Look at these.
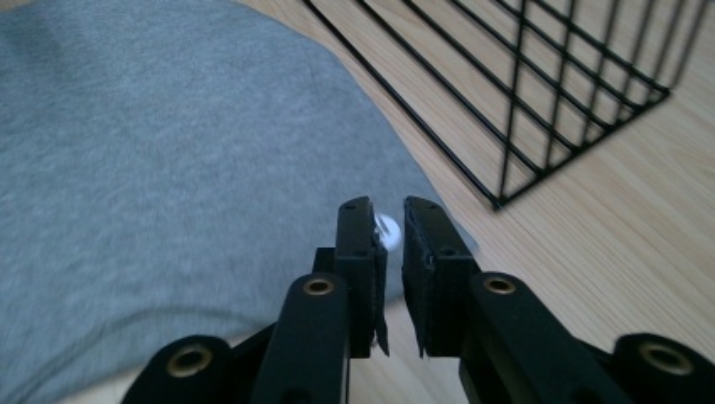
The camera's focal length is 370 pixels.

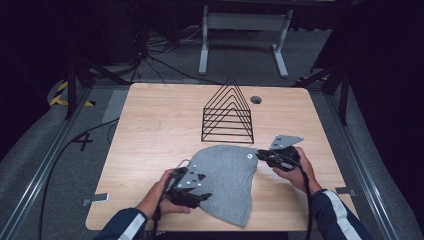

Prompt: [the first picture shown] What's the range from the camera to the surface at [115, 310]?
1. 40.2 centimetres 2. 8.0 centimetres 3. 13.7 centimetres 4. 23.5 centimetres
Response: 3

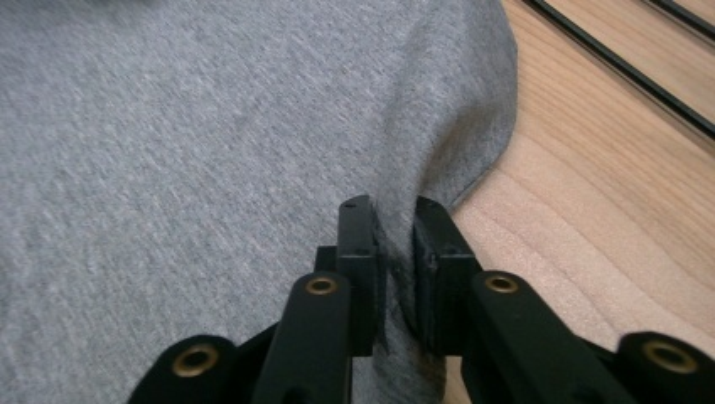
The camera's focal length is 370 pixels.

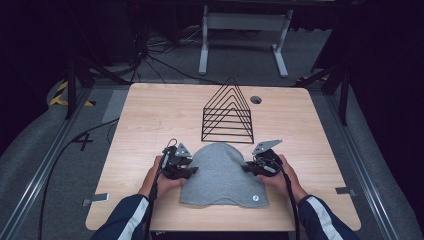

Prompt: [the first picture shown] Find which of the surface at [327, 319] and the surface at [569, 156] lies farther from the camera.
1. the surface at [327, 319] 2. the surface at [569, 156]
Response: 2

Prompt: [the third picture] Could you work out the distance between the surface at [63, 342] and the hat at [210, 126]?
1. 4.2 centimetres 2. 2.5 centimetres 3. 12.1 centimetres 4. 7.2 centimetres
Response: 4

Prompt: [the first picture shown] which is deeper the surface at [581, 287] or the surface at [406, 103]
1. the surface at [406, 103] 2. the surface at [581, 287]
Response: 1

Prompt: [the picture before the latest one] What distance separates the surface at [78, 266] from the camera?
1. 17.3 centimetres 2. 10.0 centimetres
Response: 2

